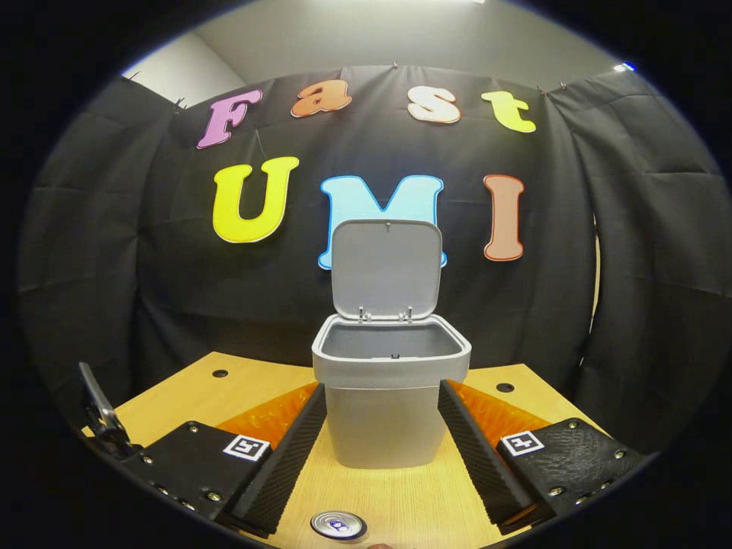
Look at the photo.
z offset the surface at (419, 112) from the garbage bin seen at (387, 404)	32.7 cm
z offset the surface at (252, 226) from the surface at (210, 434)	57.8 cm
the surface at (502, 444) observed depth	5.9 cm
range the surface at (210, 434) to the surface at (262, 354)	75.3 cm
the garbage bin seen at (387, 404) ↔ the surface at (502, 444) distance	23.3 cm
